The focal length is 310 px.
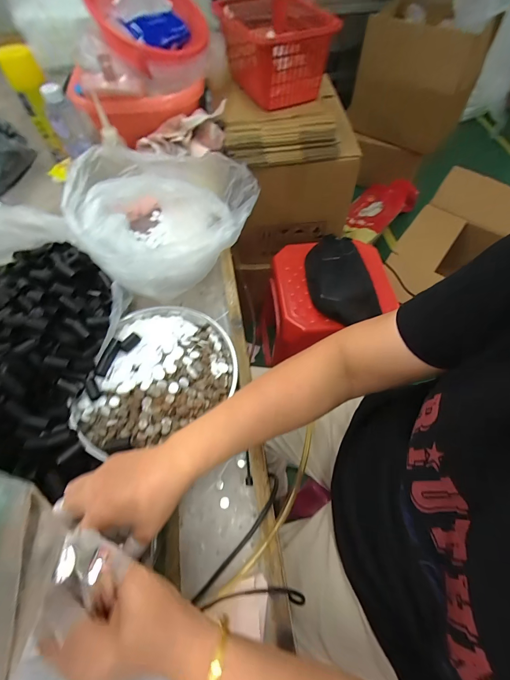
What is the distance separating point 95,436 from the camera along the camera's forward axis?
41.4 cm

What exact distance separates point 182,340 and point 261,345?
76.8 centimetres

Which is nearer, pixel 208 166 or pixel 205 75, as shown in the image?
pixel 208 166

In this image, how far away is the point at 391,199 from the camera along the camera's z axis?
141.7cm

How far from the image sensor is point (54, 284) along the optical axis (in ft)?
1.48

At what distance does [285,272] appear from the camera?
0.80 metres

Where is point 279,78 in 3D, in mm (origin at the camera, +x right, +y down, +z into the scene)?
(52, -559, 663)

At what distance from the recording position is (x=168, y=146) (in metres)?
0.67

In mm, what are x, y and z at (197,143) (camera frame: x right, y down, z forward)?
(-123, -422, 671)

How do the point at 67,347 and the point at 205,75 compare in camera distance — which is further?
the point at 205,75

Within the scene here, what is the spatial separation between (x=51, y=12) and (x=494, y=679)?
1497 millimetres

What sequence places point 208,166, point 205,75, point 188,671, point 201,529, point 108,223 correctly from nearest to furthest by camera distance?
point 188,671 → point 201,529 → point 108,223 → point 208,166 → point 205,75

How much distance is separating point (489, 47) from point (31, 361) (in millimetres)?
2190

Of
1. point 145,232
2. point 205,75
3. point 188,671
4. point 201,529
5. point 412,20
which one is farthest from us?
point 412,20

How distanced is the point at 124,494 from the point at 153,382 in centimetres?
15.8

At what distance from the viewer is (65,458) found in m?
0.38

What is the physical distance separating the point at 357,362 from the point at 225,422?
0.494 ft

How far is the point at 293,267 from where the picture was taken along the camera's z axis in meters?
0.81

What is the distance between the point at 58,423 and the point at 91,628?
0.825 ft

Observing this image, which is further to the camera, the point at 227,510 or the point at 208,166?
the point at 208,166

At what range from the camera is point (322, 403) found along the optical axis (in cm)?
34.1

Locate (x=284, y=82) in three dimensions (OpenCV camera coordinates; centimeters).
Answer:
(6.5, -55.8, 67.3)

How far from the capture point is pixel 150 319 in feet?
1.62
